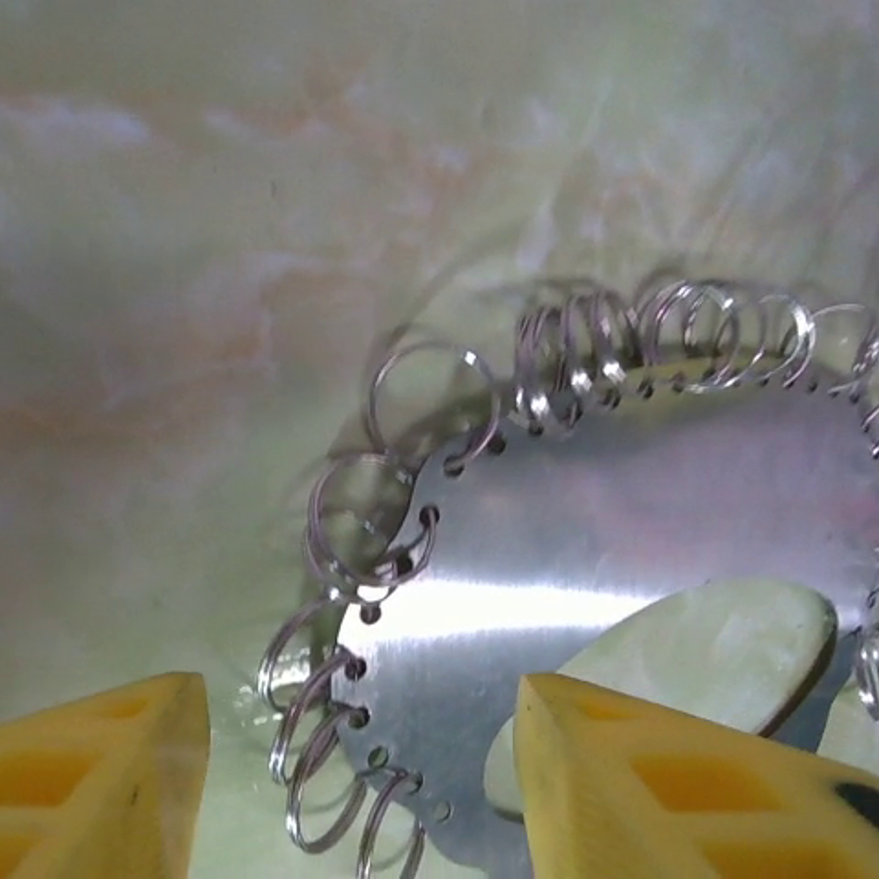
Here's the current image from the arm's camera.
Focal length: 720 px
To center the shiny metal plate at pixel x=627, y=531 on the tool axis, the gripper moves 0.057 m right and 0.021 m down.
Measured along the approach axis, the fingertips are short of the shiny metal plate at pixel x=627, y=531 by 0.058 m.
